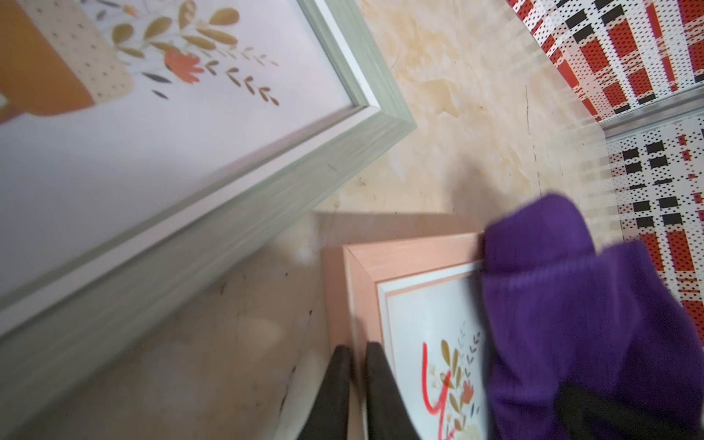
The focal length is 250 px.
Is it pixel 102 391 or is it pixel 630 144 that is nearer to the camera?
pixel 102 391

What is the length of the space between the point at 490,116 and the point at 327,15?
161mm

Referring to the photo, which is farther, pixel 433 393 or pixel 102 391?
pixel 433 393

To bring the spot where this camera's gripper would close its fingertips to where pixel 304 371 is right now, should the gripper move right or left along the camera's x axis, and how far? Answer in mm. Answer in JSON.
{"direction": "left", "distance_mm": 20}

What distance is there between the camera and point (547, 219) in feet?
0.433

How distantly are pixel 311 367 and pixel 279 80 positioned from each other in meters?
0.113

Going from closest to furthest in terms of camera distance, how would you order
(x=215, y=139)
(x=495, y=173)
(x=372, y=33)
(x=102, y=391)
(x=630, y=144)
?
(x=102, y=391) → (x=215, y=139) → (x=372, y=33) → (x=495, y=173) → (x=630, y=144)

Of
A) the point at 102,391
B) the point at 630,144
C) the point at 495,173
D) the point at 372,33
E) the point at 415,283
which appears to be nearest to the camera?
the point at 102,391

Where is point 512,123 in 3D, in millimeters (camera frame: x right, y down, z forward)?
(155, -86, 241)

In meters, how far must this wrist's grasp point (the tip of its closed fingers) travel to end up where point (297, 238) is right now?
0.049

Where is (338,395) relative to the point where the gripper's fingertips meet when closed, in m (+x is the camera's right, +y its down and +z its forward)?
(-0.004, -0.005, -0.028)

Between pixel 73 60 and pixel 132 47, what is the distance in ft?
0.050

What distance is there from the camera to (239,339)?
0.086 meters

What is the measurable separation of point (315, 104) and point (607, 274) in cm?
16.1

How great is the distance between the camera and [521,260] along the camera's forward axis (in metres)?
0.134

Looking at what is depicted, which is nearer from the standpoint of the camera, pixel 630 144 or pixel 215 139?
pixel 215 139

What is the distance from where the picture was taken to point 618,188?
538 millimetres

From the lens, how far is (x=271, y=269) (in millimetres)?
95

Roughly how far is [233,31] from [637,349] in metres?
0.231

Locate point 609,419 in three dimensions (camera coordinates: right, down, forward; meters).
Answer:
(0.126, 0.093, 0.121)

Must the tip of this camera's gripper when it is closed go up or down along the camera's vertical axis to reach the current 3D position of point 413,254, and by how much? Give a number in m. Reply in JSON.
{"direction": "up", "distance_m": 0.034}

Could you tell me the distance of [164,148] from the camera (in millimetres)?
80

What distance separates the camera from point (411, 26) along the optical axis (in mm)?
170

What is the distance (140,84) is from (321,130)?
0.209 ft

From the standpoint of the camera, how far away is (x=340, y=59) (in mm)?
124

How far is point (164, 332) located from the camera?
75 millimetres

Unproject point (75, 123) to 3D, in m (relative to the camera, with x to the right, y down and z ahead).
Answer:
(-0.079, -0.025, 0.069)
